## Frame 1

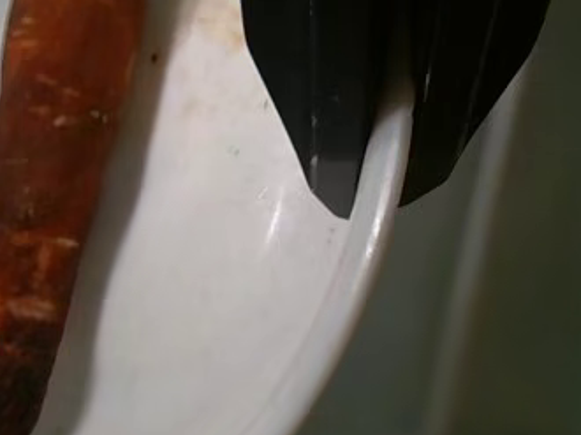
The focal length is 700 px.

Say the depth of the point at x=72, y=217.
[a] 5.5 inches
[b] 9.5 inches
a
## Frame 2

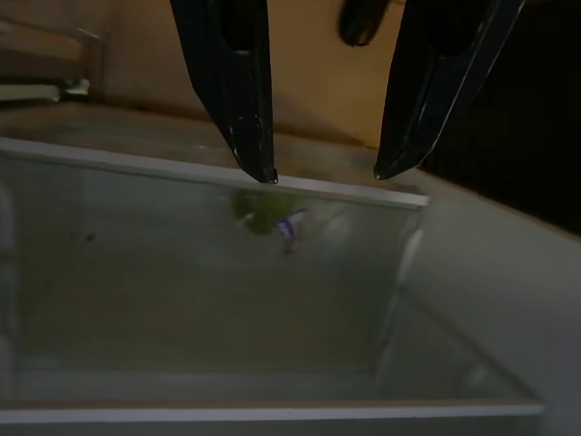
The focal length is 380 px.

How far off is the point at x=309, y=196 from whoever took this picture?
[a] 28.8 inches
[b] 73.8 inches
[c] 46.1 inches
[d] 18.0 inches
d
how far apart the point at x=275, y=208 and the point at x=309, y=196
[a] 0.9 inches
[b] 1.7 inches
b
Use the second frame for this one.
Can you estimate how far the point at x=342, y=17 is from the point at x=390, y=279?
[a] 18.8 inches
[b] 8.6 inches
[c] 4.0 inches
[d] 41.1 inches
a
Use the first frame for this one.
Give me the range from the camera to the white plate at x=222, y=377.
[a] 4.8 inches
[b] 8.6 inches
a
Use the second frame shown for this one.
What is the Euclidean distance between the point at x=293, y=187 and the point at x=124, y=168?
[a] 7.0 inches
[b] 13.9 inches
a
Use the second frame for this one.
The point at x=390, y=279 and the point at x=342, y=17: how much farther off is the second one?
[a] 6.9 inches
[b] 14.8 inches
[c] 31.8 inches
a
